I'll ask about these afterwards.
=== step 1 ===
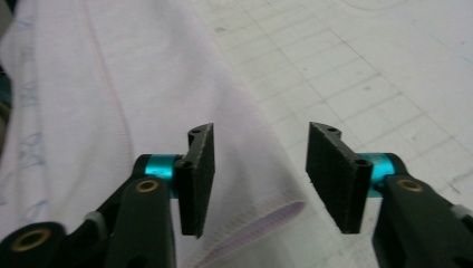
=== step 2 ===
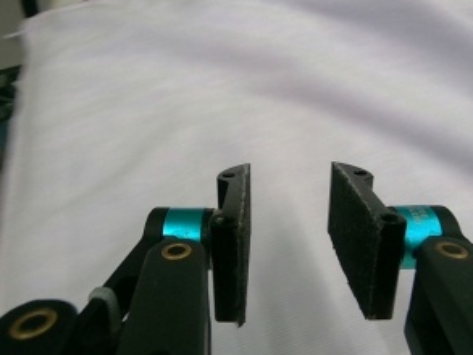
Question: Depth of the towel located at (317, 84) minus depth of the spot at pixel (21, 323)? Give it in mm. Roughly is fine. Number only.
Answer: 173

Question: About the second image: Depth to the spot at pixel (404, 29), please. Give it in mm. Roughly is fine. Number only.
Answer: 248

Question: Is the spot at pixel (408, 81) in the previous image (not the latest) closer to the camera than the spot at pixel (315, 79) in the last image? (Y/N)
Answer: Y

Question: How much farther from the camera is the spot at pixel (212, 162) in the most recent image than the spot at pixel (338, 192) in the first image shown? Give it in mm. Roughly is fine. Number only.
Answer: 126

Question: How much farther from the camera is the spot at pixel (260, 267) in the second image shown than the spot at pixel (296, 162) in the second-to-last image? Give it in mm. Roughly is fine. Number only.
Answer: 25

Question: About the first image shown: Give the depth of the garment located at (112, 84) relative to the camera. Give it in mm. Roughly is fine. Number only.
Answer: 183

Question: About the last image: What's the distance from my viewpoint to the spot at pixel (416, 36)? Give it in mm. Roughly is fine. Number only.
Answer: 242

